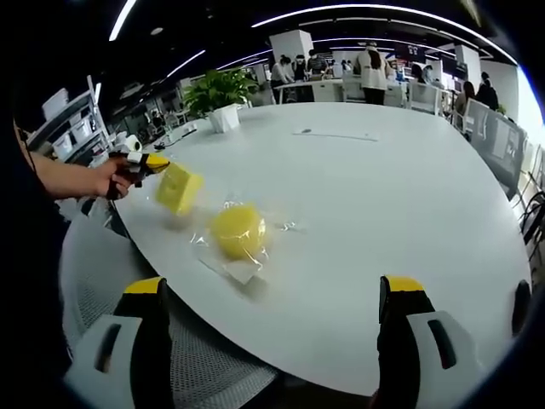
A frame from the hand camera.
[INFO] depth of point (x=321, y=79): 315 centimetres.
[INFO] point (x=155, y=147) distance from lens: 103 centimetres.
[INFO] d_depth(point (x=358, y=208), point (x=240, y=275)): 6 centimetres.
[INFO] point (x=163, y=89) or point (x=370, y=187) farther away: Point (x=163, y=89).
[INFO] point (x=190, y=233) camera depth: 31 centimetres.
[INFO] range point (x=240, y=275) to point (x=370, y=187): 27 centimetres.
